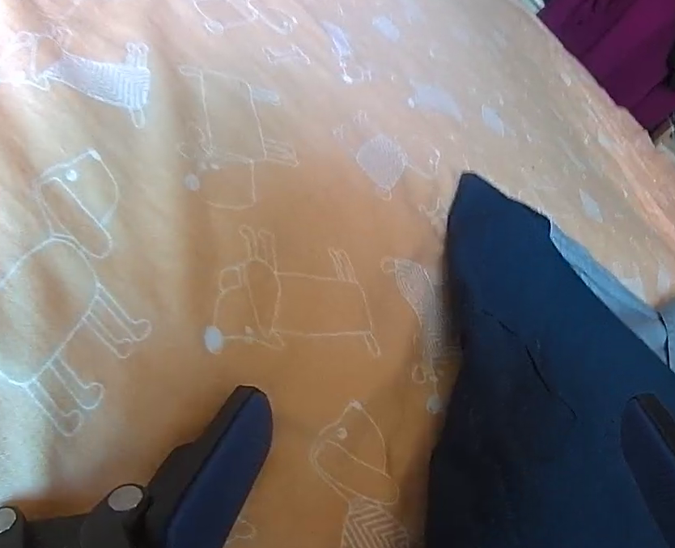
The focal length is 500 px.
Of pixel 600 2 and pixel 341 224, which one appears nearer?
pixel 341 224

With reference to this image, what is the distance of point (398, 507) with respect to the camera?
5.18 inches

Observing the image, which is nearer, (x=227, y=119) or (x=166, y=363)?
(x=166, y=363)

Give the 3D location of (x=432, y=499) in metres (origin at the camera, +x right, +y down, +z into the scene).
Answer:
(0.026, 0.067, 0.136)

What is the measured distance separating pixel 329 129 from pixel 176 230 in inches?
3.84

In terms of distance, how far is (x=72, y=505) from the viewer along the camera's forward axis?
86 mm

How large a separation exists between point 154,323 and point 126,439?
0.100 ft

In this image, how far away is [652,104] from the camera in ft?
4.04

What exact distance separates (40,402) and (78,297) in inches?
1.10

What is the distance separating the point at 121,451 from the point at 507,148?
0.30 metres

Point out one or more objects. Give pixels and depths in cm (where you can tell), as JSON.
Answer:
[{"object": "navy garment", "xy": [537, 409]}, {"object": "orange bed cover", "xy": [131, 45], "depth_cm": 16.4}]

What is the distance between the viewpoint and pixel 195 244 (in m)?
0.14

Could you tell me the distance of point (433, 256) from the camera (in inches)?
8.05

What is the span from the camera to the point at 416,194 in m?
0.22

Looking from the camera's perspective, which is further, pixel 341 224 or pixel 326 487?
pixel 341 224

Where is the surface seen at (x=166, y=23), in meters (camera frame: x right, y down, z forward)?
(-0.077, -0.102, 0.184)

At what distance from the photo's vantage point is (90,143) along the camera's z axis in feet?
0.44

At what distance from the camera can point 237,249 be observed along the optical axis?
14.9 centimetres
